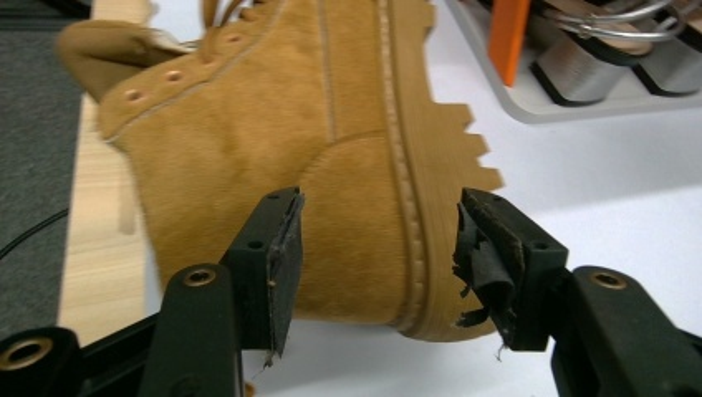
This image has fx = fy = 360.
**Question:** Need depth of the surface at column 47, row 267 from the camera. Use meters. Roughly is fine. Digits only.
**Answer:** 0.76

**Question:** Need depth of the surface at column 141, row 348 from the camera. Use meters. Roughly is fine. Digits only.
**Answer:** 0.06

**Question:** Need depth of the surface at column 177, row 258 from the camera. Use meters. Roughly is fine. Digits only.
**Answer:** 0.10

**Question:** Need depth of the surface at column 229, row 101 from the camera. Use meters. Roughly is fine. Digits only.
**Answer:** 0.12

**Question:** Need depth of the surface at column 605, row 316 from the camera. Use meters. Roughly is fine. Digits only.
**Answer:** 0.06

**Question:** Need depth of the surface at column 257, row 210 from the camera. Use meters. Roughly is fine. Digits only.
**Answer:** 0.09

